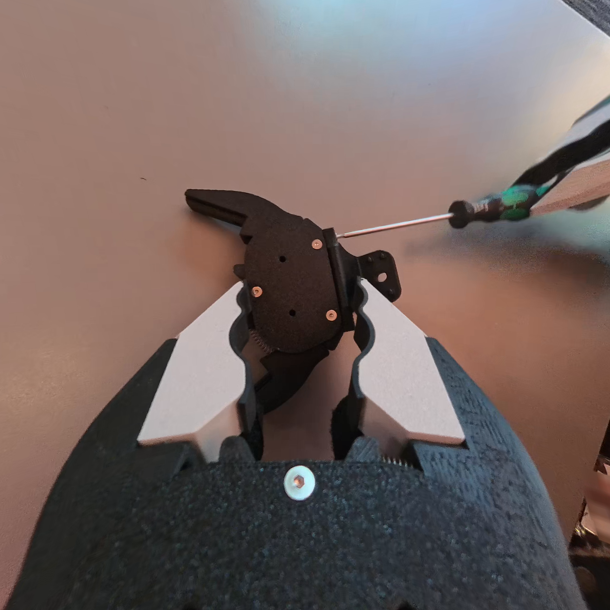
- the grey table at 132,99 distance from viewpoint (m): 0.172
- the thin steel shaft at 392,226 distance from viewpoint (m): 0.175
- the spot at pixel 165,66 distance from viewpoint (m): 0.180
- the spot at pixel 94,353 distance from viewpoint (m): 0.143
- the spot at pixel 209,66 distance from viewpoint (m): 0.185
- the spot at pixel 161,394 distance from viewpoint (m): 0.071
